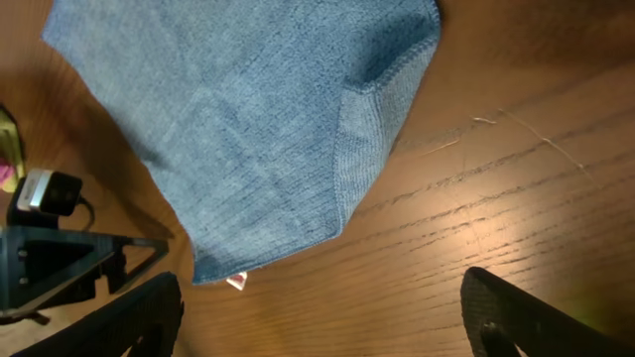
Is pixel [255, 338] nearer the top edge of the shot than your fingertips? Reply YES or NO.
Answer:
NO
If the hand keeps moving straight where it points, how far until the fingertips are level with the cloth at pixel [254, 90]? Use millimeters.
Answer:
151
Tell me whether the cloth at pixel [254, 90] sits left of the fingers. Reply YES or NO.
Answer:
YES
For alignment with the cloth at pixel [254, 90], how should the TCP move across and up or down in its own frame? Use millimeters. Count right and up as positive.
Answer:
-42, 34
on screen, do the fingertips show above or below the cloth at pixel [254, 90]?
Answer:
below
